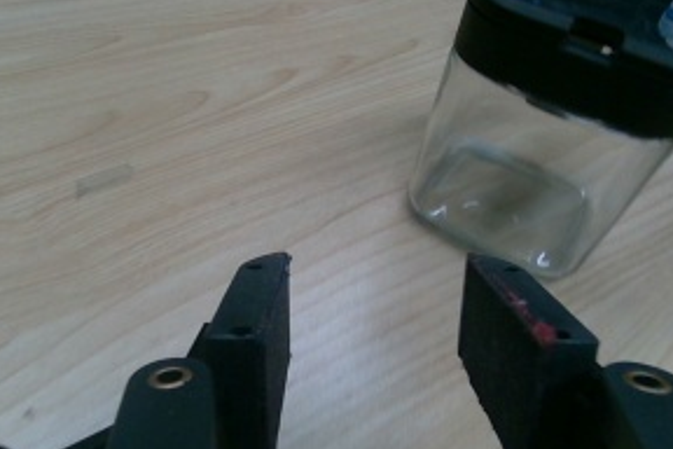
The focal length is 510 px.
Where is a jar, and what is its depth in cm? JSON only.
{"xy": [573, 97], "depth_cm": 13.5}
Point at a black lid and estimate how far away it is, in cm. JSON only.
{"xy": [562, 40], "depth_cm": 12.9}
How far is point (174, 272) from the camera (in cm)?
17.1
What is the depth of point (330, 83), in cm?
25.6
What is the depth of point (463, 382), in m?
0.159
